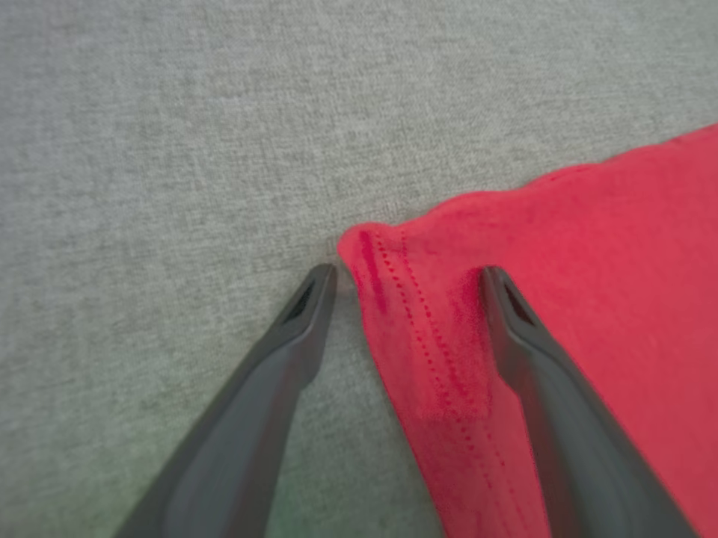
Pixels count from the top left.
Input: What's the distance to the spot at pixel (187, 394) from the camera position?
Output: About 86 millimeters.
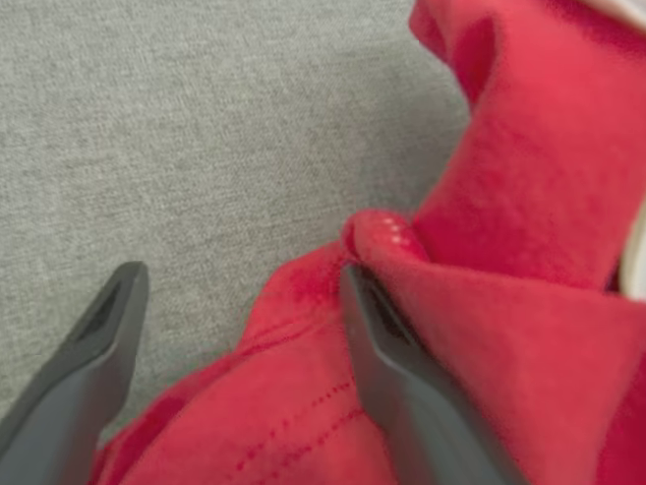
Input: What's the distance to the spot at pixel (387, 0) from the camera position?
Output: About 175 millimeters.
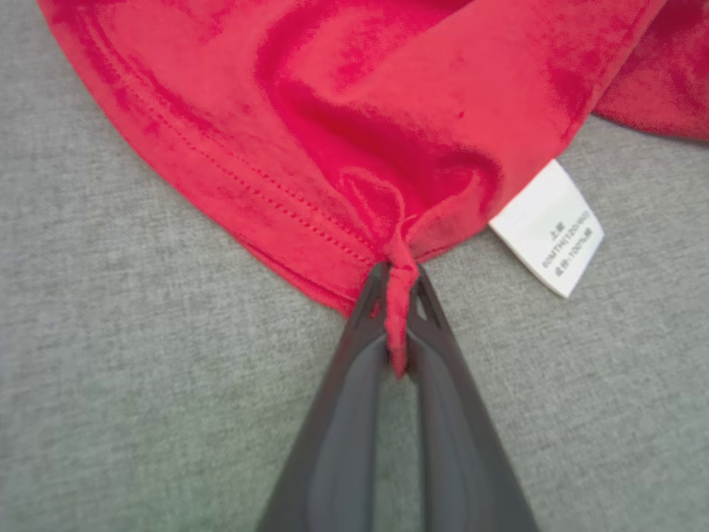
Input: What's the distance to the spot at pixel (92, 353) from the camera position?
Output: About 87 millimeters.
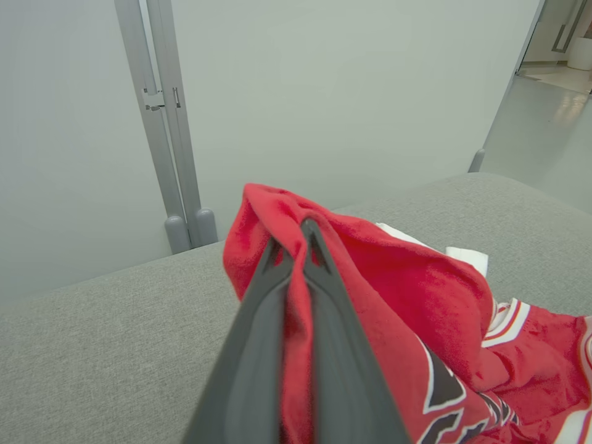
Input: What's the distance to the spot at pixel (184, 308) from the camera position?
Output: About 306 millimeters.
